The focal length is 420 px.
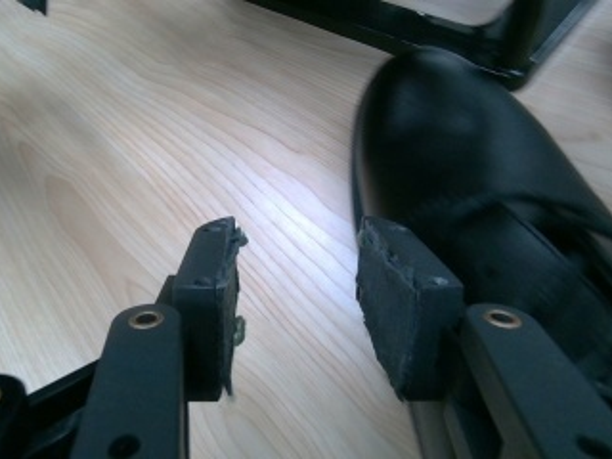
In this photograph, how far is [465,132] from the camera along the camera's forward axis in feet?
0.543

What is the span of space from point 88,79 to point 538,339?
383 millimetres

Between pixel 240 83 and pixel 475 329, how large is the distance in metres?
0.270

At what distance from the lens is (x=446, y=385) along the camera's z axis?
0.249 ft

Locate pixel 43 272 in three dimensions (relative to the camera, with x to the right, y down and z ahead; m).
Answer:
(-0.171, 0.028, 0.254)

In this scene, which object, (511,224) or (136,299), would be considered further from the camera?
(136,299)

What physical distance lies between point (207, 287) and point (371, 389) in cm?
13.7

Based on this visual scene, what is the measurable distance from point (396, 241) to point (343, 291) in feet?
0.403

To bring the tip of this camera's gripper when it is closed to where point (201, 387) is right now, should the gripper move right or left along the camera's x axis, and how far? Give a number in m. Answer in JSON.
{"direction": "left", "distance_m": 0.017}

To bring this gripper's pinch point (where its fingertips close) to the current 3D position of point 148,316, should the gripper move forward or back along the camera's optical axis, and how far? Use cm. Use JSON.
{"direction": "back", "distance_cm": 4.3}

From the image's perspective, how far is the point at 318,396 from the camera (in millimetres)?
189

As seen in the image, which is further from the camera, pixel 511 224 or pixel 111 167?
pixel 111 167

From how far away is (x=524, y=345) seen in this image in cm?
6.5

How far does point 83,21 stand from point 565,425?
47.8 cm

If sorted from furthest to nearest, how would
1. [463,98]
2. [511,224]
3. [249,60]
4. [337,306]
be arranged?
[249,60], [337,306], [463,98], [511,224]

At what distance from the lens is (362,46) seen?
28.8cm

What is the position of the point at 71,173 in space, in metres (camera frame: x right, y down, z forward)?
(-0.174, -0.042, 0.291)

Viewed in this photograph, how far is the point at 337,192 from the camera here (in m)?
0.238

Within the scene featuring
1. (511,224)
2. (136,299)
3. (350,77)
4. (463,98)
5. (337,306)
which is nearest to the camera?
(511,224)

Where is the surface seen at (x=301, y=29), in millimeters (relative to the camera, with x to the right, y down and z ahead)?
(-4, -149, 310)

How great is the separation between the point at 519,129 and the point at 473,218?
0.073 m

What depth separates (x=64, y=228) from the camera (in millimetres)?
268

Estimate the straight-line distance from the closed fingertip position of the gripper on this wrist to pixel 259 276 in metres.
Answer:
0.114

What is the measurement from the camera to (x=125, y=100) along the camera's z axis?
31.7 cm

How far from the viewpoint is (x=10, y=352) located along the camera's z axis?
9.11 inches

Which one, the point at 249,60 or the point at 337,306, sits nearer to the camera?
the point at 337,306

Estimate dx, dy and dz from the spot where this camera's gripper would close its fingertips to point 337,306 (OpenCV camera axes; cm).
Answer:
(1.7, 3.2, 9.4)
